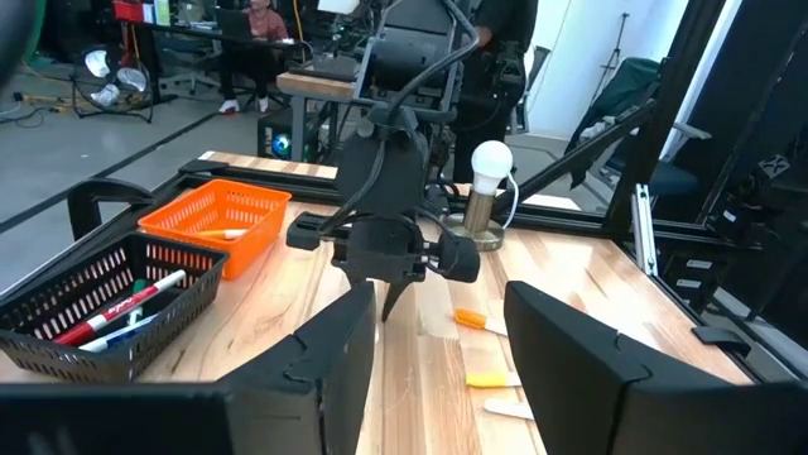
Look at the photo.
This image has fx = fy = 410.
Query: would sliding the gripper to the right take it further from the yellow marker @ (484, 379)? Yes or no?
Result: no
Query: Are the gripper's fingertips right or left of the white-capped marker @ (500, 406) from this viewpoint?
Result: left
Query: Hey, if I nudge the gripper 80 mm forward, are the fingertips going to end up past the white-capped marker @ (500, 406)? Yes or no?
Result: no
